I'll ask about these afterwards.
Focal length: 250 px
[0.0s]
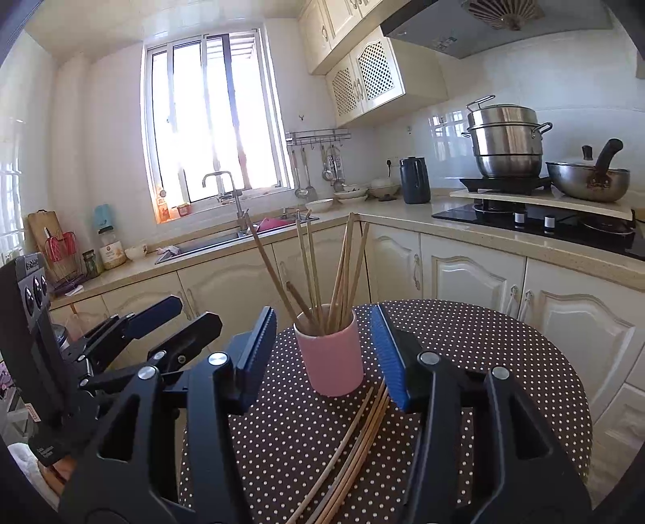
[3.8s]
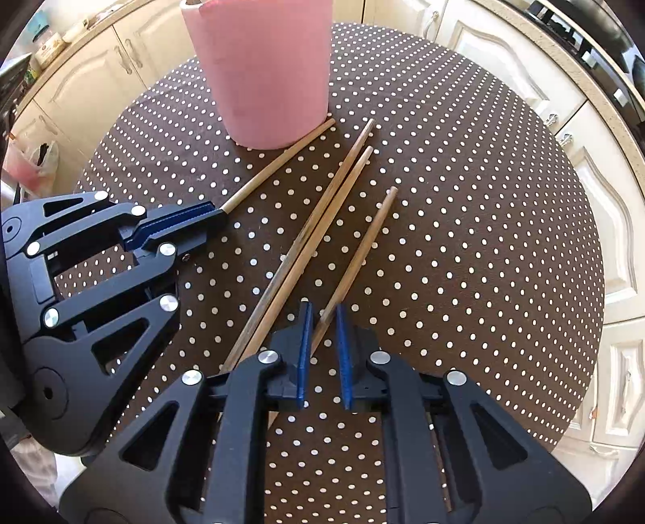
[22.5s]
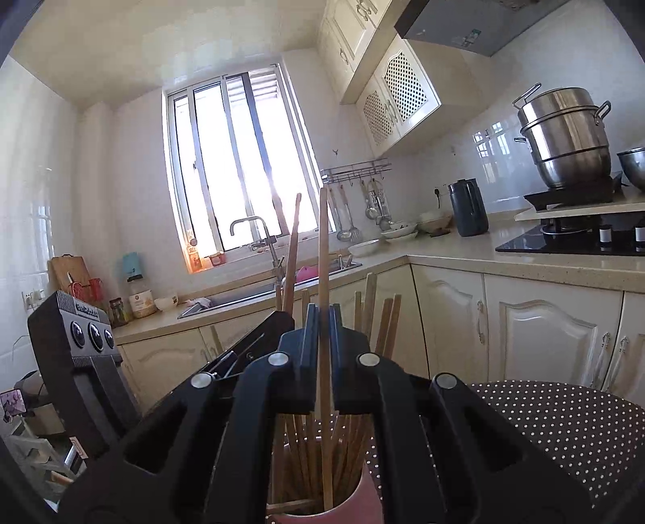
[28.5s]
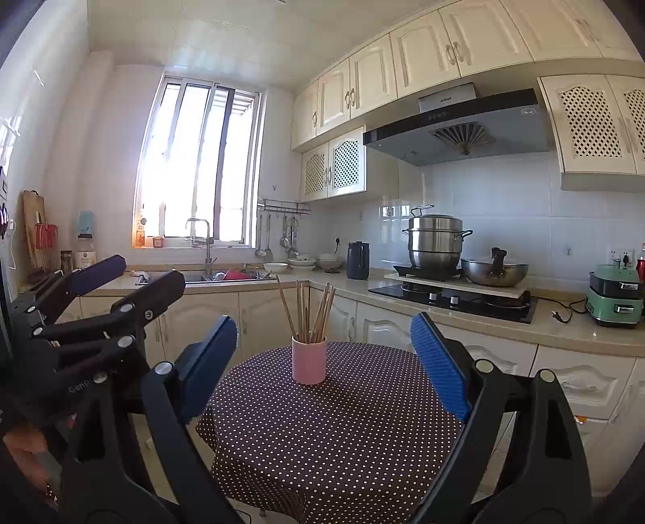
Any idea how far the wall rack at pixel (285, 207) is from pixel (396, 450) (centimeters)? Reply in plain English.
185.5 centimeters
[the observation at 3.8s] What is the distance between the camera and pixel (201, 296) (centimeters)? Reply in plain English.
It's roughly 12.1 centimeters from the lens.
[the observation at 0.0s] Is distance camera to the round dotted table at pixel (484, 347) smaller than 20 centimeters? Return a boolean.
False
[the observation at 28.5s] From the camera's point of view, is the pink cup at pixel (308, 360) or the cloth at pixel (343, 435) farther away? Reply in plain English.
The pink cup, by depth.
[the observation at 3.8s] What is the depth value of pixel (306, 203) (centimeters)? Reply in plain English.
It's about 13.6 centimeters away.
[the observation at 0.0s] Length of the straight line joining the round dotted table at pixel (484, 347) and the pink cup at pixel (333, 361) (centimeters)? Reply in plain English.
Somewhere around 24.7 centimeters.
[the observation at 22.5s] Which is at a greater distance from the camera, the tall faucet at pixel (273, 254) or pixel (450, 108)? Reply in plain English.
I'd go with the tall faucet at pixel (273, 254).
